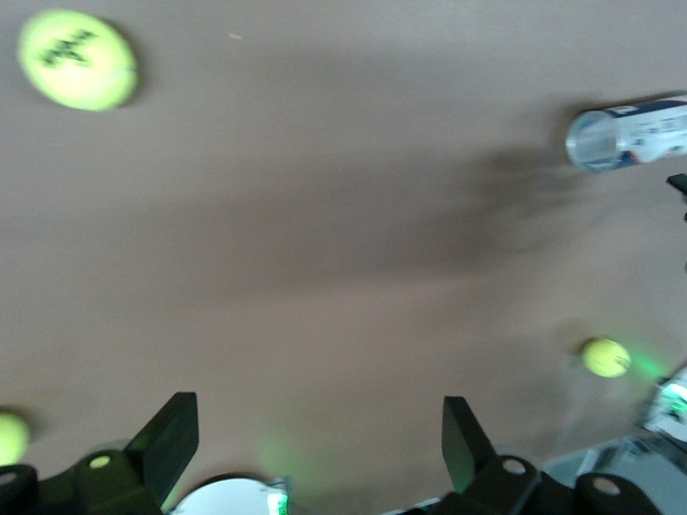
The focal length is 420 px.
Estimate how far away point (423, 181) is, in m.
0.499
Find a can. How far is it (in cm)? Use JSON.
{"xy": [633, 131], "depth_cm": 48.3}
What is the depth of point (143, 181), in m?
0.401
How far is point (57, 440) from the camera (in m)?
0.507
